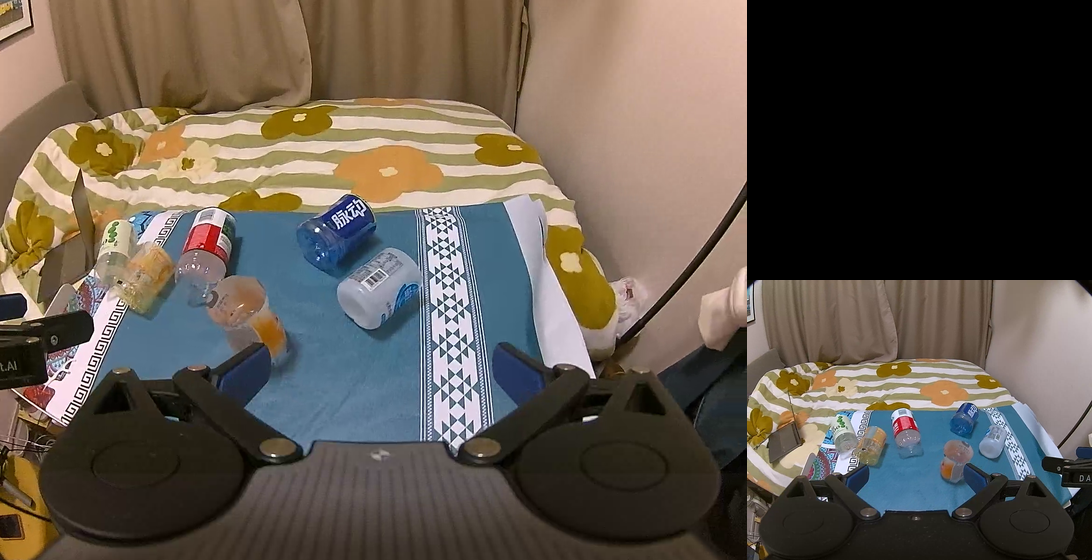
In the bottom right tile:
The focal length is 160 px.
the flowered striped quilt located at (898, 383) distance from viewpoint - 0.960 m
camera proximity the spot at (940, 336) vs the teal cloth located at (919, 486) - The teal cloth located at (919, 486)
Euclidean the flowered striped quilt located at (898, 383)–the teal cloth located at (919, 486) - 0.764 m
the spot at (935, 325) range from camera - 1.143 m
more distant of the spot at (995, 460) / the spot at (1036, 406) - The spot at (1036, 406)
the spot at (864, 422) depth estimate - 0.462 m
